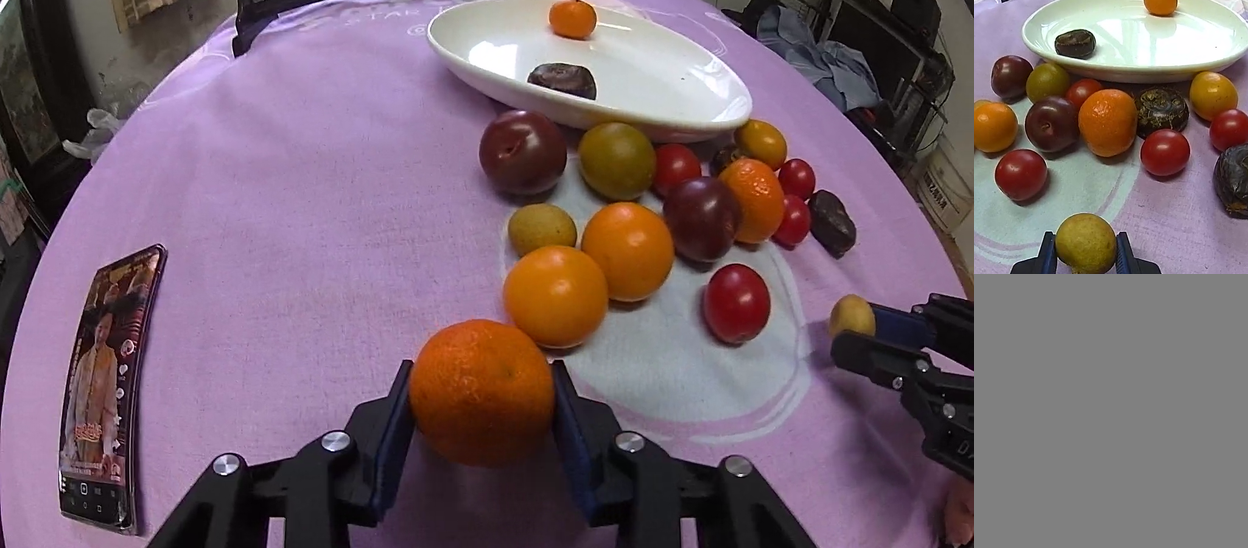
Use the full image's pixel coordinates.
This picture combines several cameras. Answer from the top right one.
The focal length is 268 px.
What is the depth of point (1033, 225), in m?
0.155
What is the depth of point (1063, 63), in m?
0.201
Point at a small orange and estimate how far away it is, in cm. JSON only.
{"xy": [1160, 1], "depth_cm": 28.7}
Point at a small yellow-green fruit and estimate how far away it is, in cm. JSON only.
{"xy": [1086, 245], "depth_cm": 10.7}
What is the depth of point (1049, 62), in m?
0.213
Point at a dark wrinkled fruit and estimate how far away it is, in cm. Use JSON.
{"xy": [1075, 43], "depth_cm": 23.4}
